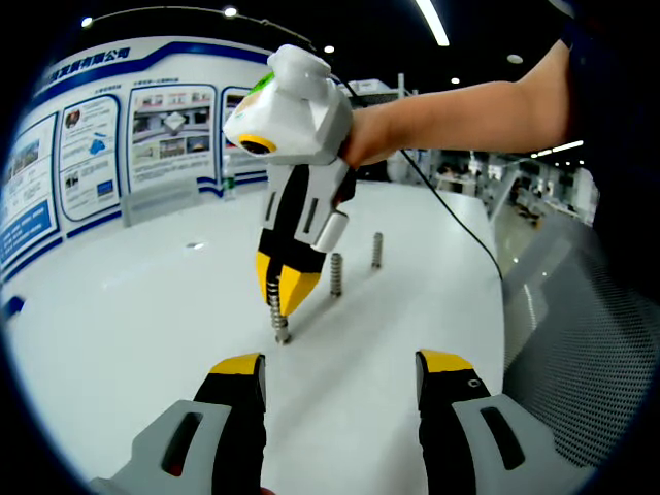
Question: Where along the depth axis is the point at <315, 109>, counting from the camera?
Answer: Around 11.5 centimeters.

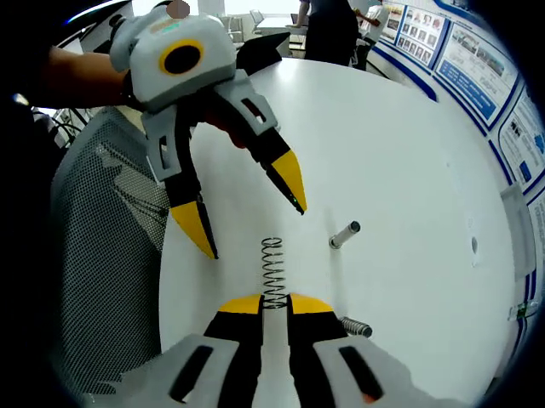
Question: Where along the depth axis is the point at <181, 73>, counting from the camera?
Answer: Around 7.8 centimeters.

